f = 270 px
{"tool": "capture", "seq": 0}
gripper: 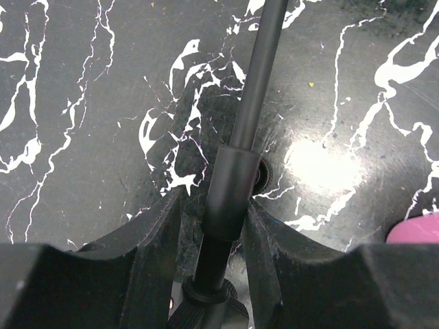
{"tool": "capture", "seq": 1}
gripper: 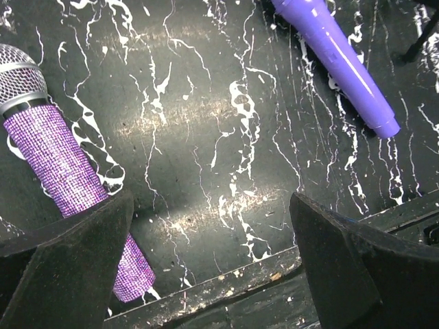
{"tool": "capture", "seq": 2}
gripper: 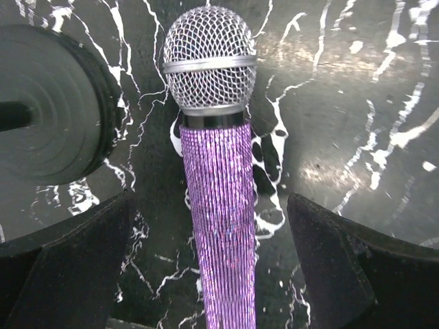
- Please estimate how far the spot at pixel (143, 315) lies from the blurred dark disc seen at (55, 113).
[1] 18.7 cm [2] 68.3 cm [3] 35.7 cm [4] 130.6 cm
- 1
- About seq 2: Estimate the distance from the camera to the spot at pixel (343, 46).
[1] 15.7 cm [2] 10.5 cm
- 1
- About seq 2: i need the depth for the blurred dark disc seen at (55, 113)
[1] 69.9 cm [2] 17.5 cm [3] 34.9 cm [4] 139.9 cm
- 2
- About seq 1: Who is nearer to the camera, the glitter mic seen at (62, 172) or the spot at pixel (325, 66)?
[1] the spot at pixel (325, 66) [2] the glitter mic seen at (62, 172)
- 2
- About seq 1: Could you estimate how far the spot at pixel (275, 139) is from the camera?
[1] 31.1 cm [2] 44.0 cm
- 1
